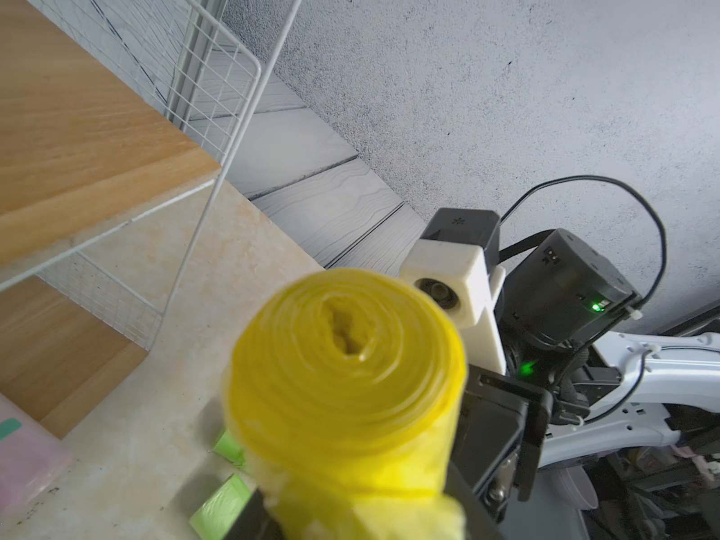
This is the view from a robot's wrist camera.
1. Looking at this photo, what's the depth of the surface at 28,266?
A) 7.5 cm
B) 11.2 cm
B
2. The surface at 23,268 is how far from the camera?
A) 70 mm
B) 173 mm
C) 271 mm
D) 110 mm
D
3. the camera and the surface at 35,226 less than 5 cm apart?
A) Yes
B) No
B
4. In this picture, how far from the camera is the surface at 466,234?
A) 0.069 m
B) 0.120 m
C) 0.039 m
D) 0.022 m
B
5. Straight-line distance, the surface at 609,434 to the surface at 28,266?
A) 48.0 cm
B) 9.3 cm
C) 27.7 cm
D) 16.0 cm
A
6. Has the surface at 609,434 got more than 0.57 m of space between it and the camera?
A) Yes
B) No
B
